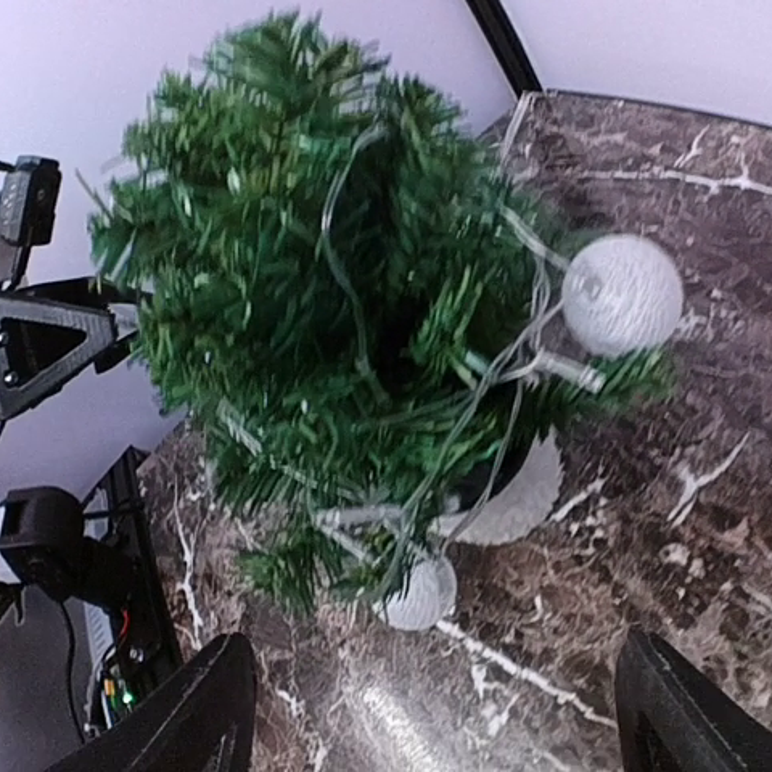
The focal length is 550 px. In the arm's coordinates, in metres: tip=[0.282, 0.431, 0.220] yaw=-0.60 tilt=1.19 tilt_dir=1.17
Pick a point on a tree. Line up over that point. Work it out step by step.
Tree: at (336, 306)
Where the gripper would land: (618, 720)
Gap right in the image ≈ -0.032 m
Gap up in the image ≈ 0.109 m
Image right, in the arm's axes = (cos(yaw), sin(yaw)) = (cos(-0.60), sin(-0.60)) = (0.825, -0.565)
Image up, in the arm's axes = (-sin(yaw), cos(yaw)) = (0.565, 0.825)
Move = gap right × image right + gap up × image up = -0.032 × (0.825, -0.565) + 0.109 × (0.565, 0.825) = (0.035, 0.108) m
Goal = tip + move = (0.282, 0.431) + (0.035, 0.108) = (0.317, 0.539) m
Length of the move = √(0.035² + 0.108²) = 0.114 m
Already lined up (within 0.02 m)? 0.114 ≥ 0.02, so no
